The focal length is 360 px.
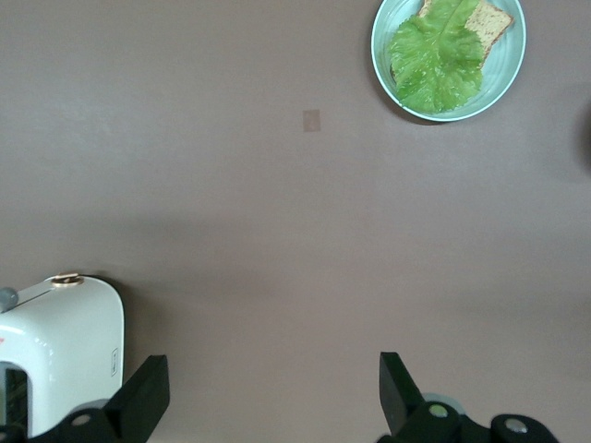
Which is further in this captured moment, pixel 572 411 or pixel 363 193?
pixel 572 411

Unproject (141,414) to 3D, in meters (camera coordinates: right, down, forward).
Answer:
(-0.055, 0.066, 0.124)

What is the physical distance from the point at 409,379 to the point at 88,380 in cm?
47.7

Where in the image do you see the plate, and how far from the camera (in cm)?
[510,55], 47.1 cm

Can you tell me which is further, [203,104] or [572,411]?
[572,411]

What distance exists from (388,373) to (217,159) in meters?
0.439

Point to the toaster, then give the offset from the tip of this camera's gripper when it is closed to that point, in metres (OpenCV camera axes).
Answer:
(66,342), offset (-0.263, 0.076, 0.253)

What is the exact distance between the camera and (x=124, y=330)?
1.834 ft

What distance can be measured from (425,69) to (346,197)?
0.642ft

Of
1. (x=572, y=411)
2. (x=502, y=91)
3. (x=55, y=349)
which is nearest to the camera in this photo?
(x=55, y=349)

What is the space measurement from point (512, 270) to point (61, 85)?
2.329ft

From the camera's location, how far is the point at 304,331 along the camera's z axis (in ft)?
1.801

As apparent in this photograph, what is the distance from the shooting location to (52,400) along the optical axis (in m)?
0.403

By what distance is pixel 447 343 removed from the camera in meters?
0.543

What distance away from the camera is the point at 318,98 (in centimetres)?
50.0

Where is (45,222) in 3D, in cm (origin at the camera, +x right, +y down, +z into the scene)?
(-38.5, -0.4, 54.0)

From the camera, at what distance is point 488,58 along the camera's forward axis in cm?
47.8

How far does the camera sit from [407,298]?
1.759ft

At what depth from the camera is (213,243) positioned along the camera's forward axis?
534 millimetres
